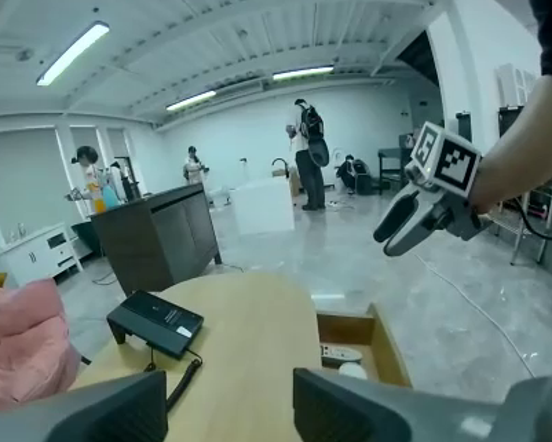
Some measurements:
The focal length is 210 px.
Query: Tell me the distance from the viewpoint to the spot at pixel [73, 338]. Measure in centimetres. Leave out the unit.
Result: 86.7
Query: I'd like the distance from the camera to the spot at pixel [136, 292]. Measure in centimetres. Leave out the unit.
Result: 40.0
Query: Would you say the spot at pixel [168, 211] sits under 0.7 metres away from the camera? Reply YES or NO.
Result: NO
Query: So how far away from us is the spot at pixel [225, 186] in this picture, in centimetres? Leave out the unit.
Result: 555.8
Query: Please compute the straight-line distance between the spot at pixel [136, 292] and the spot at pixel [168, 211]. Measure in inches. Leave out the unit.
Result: 30.9
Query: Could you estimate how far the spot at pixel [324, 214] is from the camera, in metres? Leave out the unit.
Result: 3.079
